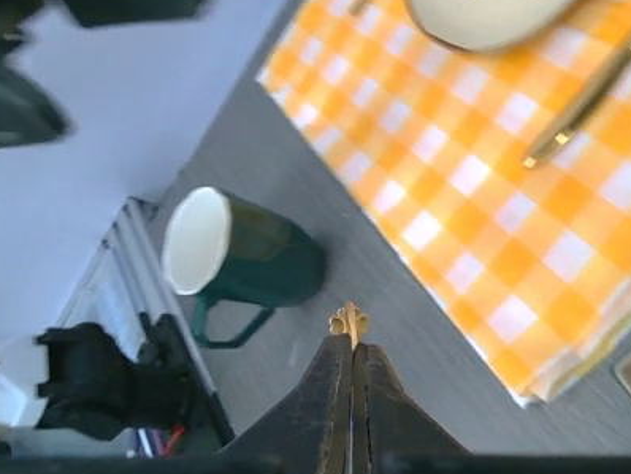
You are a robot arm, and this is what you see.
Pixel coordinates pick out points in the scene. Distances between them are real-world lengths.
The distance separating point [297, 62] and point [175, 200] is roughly 23 cm.
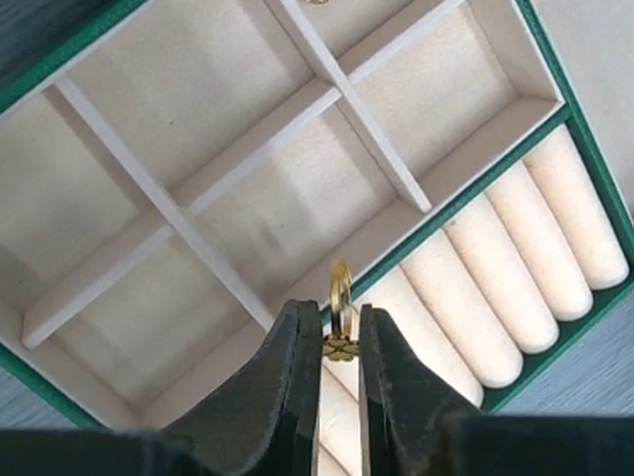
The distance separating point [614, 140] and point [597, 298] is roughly 5 cm.
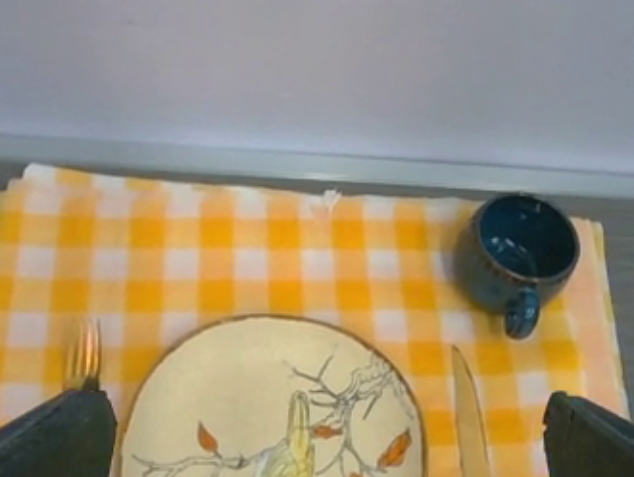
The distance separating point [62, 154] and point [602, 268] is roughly 44 cm.
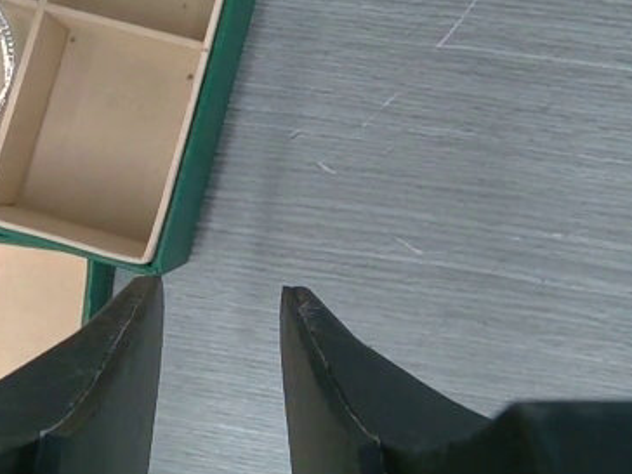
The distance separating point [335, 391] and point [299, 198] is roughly 20 cm.
